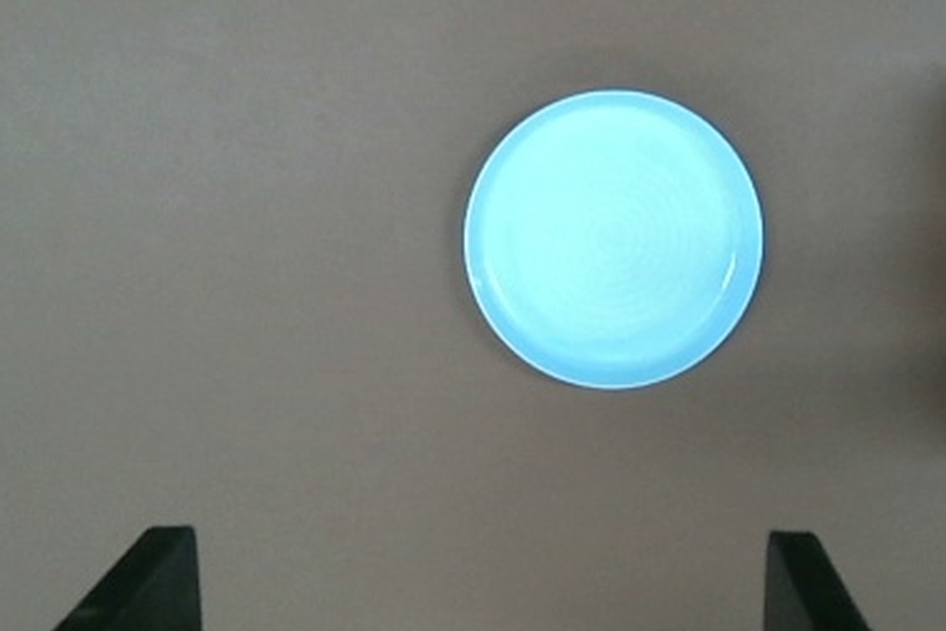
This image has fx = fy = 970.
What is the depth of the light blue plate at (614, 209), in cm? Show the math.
Actual span ≈ 18.5 cm
Opposite edges: (465, 240), (761, 240)
Apparent span = 761 - 465 = 296 px
Distance from the camera = focal length * actual span / apparent span = 970 * 18.5 / 296 = 60.6 cm
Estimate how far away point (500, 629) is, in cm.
63.2
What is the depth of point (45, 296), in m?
0.61
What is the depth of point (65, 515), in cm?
62.0
